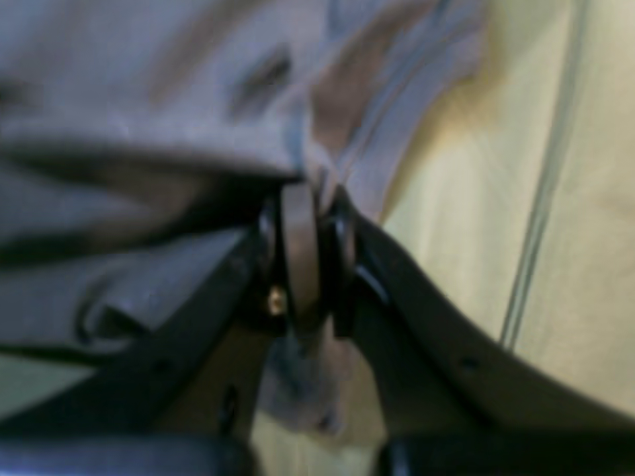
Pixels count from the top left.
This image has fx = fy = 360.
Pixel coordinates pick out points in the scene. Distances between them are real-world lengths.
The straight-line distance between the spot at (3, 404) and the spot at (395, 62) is 227 mm.
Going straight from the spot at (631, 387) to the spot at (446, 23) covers 185 mm.
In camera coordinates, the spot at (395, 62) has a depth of 163 mm.
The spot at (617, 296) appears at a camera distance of 163 mm.
